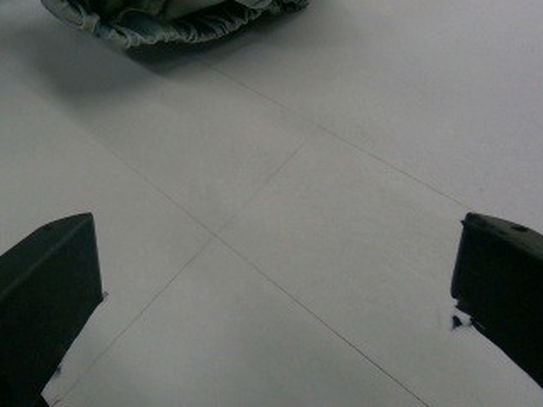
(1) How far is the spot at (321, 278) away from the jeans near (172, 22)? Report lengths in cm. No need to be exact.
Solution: 19
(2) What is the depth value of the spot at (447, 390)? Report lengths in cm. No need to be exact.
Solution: 16
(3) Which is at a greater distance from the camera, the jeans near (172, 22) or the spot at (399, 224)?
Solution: jeans near (172, 22)
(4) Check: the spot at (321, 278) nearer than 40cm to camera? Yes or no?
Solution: yes
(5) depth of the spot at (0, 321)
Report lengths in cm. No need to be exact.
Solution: 6
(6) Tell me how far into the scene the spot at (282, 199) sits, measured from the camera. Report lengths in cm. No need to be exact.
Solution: 20
